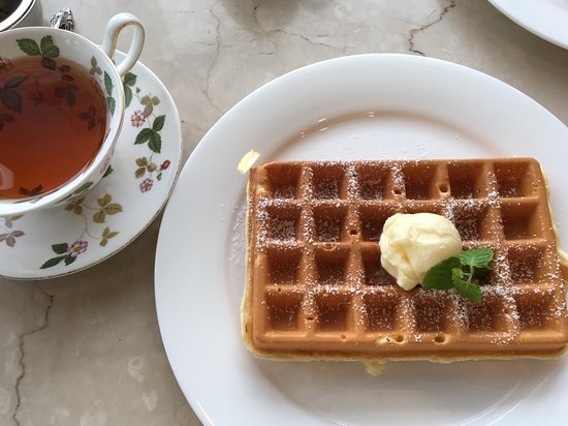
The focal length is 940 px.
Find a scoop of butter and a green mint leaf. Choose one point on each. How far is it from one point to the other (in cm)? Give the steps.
Scoop of butter: at (416, 245), depth ≈ 51.6 cm
Green mint leaf: at (441, 274), depth ≈ 51.4 cm
Offset in the image plane ≈ 2.1 cm
Depth offset = 51.6 − 51.4 = 0.2 cm
Distance = √(offset in the image plane² + depth offset²) = √(2.1² + 0.2²) = 2.1 cm
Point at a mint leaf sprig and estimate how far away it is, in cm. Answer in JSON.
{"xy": [461, 273], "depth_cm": 50.8}
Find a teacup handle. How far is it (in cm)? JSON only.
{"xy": [114, 37], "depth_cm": 55.7}
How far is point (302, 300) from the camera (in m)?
0.53
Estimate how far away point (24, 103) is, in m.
0.57
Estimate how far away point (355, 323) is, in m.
0.52
